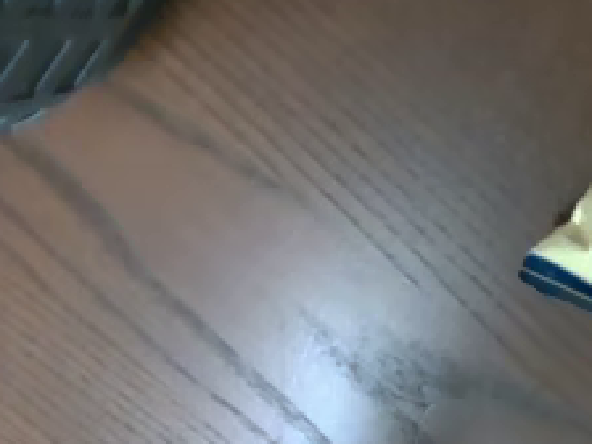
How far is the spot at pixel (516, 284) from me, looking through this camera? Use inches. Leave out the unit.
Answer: 12.3
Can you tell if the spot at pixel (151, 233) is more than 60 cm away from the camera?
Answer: No.
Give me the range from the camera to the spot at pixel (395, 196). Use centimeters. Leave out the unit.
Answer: 32.2
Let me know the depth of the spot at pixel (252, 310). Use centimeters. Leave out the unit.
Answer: 34.8
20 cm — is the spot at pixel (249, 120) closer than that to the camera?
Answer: No.
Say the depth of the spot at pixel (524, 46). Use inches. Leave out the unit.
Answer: 11.7
